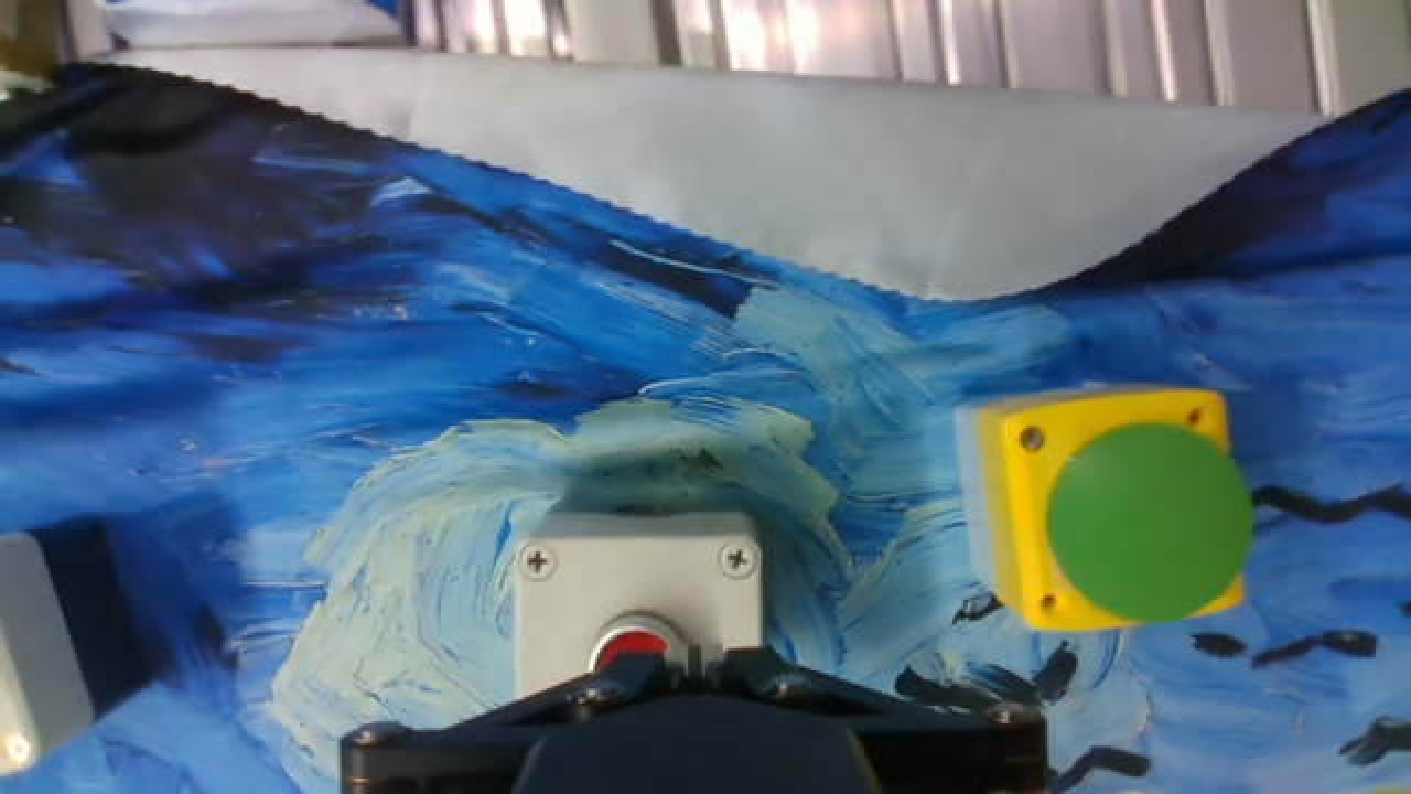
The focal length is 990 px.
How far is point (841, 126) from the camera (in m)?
0.362
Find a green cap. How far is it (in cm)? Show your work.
Pixel: (1149, 499)
Edges: (1080, 449), (1222, 591)
Size in pixels = √((1222 − 1080)² + (591 − 449)²) = 201 px
True size ≈ 6.0 cm
Distance from the camera = focal length × true size ÷ size in pixels = 990 × 6.0 ÷ 201 = 29.6 cm
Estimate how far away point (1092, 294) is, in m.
0.376
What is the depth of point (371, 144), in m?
0.369
